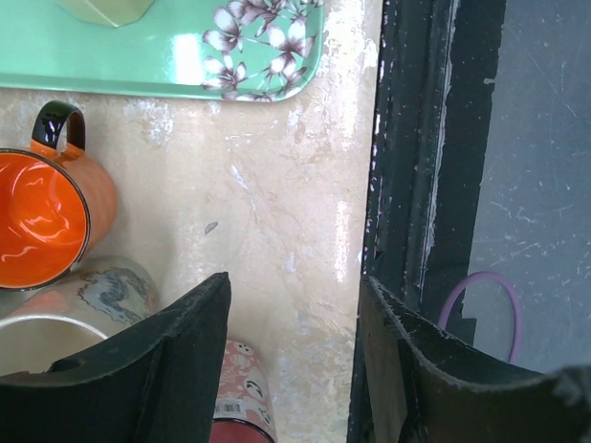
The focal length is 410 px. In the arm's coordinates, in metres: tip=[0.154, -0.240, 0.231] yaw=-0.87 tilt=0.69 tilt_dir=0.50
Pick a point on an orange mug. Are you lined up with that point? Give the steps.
Orange mug: pixel (24, 203)
Spot straight below the gripper: (264, 202)
Offset right in the picture ≈ -0.186 m
Offset up in the picture ≈ 0.004 m
Picture right, in the arm's axes = (cos(yaw), sin(yaw)) = (cos(-0.87), sin(-0.87)) = (0.645, -0.764)
Picture up, in the arm's axes = (-sin(yaw), cos(yaw)) = (0.764, 0.645)
Move = offset right × picture right + offset up × picture up = -0.186 × (0.645, -0.764) + 0.004 × (0.764, 0.645) = (-0.117, 0.145) m
New position = tip + move = (0.154, -0.240) + (-0.117, 0.145) = (0.037, -0.095) m
Length of the move = √((-0.117)² + 0.145²) = 0.186 m
Lined up (within 0.02 m)? 0.186 ≥ 0.02, so no
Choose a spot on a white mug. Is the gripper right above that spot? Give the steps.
White mug: pixel (99, 299)
Spot straight below the gripper: (264, 202)
Offset right in the picture ≈ -0.107 m
Offset up in the picture ≈ -0.045 m
Picture right, in the arm's axes = (cos(yaw), sin(yaw)) = (cos(-0.87), sin(-0.87)) = (0.645, -0.764)
Picture up, in the arm's axes = (-sin(yaw), cos(yaw)) = (0.764, 0.645)
Move = offset right × picture right + offset up × picture up = -0.107 × (0.645, -0.764) + (-0.045) × (0.764, 0.645) = (-0.103, 0.053) m
New position = tip + move = (0.154, -0.240) + (-0.103, 0.053) = (0.051, -0.187) m
Length of the move = √((-0.103)² + 0.053²) = 0.116 m
Lined up (within 0.02 m)? 0.116 ≥ 0.02, so no
